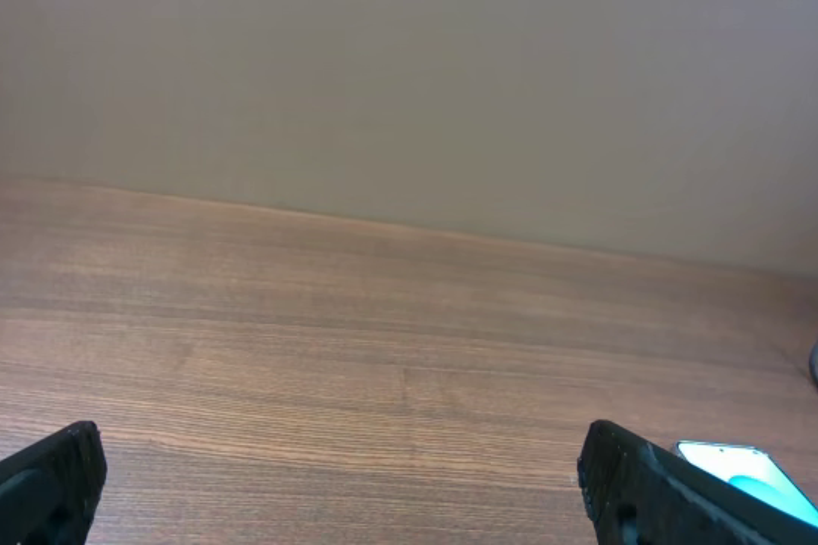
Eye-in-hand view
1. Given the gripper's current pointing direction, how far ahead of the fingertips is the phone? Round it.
7 inches.
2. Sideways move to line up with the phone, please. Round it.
Right 11 inches.
